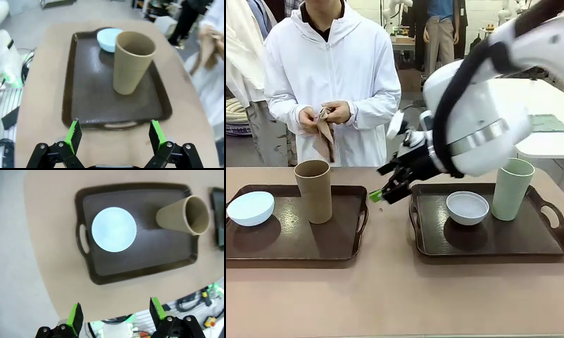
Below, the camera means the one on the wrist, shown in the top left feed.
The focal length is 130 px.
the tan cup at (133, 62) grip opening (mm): 75
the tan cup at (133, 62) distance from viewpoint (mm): 236
